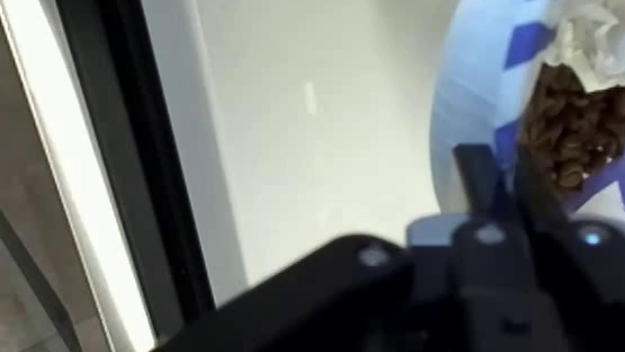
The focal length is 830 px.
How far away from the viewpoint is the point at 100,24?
0.919 feet

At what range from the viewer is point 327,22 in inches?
10.89

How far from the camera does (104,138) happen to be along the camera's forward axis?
0.297 m

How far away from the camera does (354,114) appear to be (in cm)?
29.8

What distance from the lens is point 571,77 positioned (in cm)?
20.0

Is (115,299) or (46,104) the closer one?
(46,104)

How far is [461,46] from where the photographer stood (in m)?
0.164

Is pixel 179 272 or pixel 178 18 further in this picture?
pixel 179 272

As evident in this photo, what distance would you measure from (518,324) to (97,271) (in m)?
0.244

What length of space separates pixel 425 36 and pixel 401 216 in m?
0.073

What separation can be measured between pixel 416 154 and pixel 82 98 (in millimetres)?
126

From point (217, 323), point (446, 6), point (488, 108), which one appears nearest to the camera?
point (217, 323)

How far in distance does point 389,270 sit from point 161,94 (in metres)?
0.182

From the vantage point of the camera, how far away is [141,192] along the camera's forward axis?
0.317 metres

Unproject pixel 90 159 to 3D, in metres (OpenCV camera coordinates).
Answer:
(-0.079, -0.006, 0.297)

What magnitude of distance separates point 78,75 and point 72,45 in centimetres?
1.1

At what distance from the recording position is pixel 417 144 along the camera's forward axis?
322 mm

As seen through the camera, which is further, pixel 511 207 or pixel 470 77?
pixel 470 77

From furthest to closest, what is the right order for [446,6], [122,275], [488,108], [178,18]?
[122,275]
[446,6]
[178,18]
[488,108]

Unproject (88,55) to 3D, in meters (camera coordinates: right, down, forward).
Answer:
(-0.076, -0.041, 0.282)

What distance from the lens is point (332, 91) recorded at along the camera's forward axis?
0.289 metres

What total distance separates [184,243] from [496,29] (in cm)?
20.9

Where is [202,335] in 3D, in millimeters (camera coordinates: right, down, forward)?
(-14, 19, 104)
